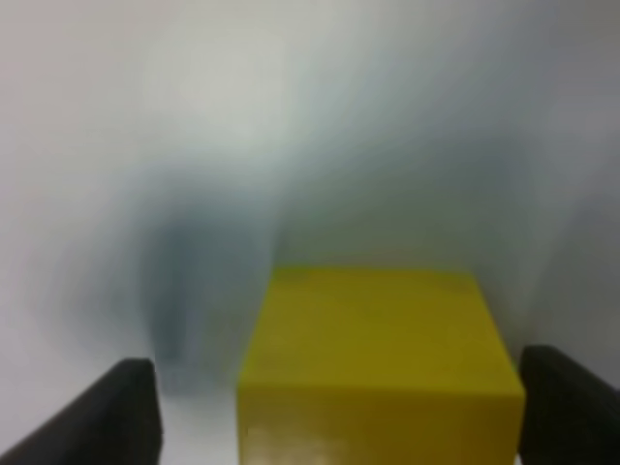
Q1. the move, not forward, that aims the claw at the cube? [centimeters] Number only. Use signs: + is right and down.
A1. [0.7, -1.7]

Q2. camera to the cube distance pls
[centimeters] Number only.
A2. 9.6

